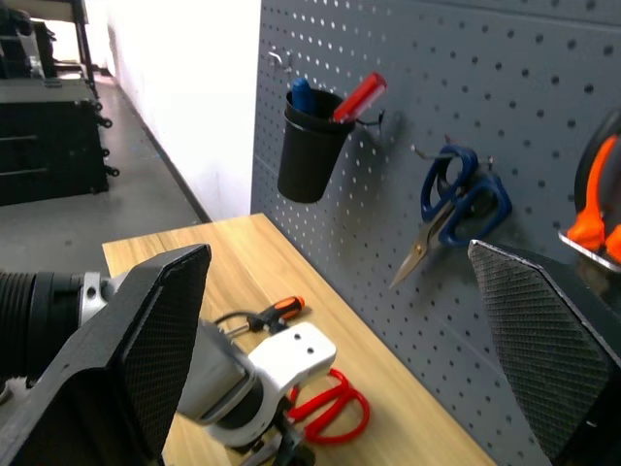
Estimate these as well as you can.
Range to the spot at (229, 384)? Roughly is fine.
27 cm

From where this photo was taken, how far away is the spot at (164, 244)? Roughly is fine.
66 cm

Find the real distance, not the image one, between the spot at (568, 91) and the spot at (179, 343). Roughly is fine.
32 cm

